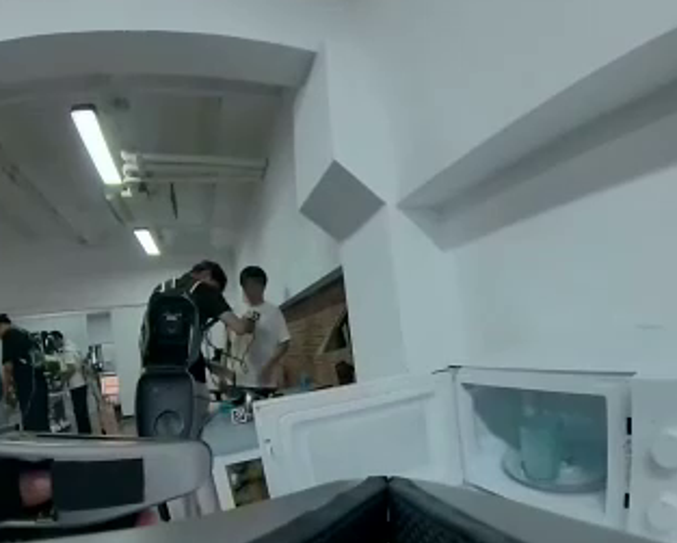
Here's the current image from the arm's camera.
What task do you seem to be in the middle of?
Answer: Putting in or taking out something from a microwave
camera distance: pixel (673, 269) less than pixel (260, 184)? True or false?
Answer: True
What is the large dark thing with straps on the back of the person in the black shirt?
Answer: A backpack
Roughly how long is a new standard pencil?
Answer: A new standard pencil is about 19 centimetres long.
What is the distance between pixel (334, 360) and the microwave at (595, 448), measured point to point?
Answer: About 125 cm
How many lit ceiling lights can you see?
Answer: Two
What's the depth to pixel (206, 193)?
Answer: About 399 cm
please estimate depth for the microwave at (595, 448)
Answer: About 36 cm
